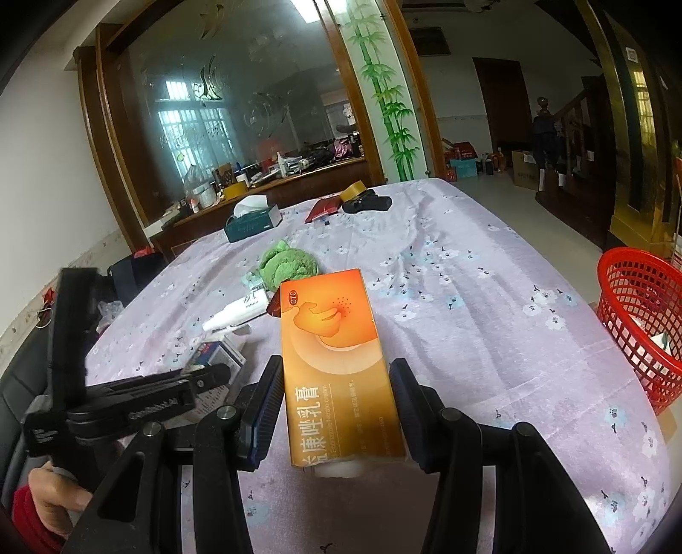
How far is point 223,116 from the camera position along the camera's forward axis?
93.3cm

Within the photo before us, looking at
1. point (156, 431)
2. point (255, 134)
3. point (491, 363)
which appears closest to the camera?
point (156, 431)

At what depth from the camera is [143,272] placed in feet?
3.580

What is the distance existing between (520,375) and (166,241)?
58.83 inches

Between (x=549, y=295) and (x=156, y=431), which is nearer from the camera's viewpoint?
(x=156, y=431)

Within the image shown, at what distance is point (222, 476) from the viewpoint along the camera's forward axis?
5.0 centimetres

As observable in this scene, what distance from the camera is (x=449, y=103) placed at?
10.092 ft

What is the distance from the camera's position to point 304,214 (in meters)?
0.692

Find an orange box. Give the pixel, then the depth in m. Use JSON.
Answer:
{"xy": [336, 366], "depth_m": 0.112}

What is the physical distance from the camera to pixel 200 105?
89.8 centimetres

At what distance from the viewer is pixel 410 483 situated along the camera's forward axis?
0.122m

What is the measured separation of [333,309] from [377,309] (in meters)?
0.148

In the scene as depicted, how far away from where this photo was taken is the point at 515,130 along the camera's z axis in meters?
2.960

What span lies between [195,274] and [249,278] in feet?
0.875

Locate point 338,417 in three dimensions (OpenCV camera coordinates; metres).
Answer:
(0.001, 0.048, 0.095)

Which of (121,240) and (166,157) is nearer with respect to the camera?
(166,157)

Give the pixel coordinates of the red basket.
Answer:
[640,315]

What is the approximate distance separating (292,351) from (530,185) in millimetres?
3594

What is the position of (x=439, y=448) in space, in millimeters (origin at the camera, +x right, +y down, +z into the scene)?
(31, 46, 65)
